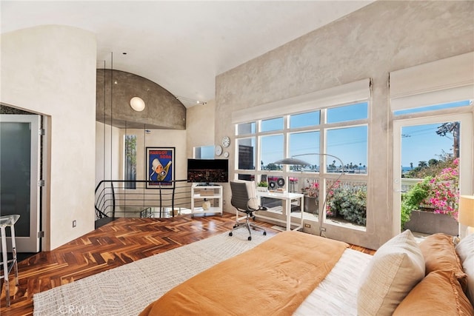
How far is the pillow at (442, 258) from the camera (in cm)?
113.4
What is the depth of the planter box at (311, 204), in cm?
414.8
